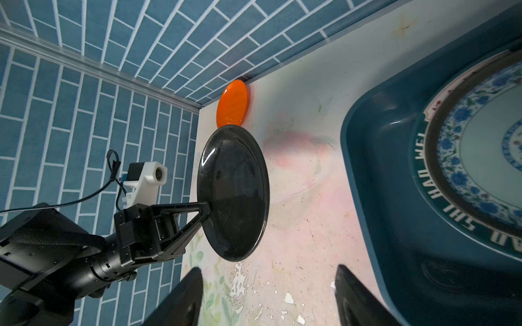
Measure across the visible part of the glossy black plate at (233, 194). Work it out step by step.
Actual span ≈ 14.8 cm
Edges: (233, 125), (233, 261)
Apparent span = 261 - 125 = 136 px
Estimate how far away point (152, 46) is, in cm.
45.5
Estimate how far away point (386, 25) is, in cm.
28.4
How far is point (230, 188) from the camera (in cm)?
23.3
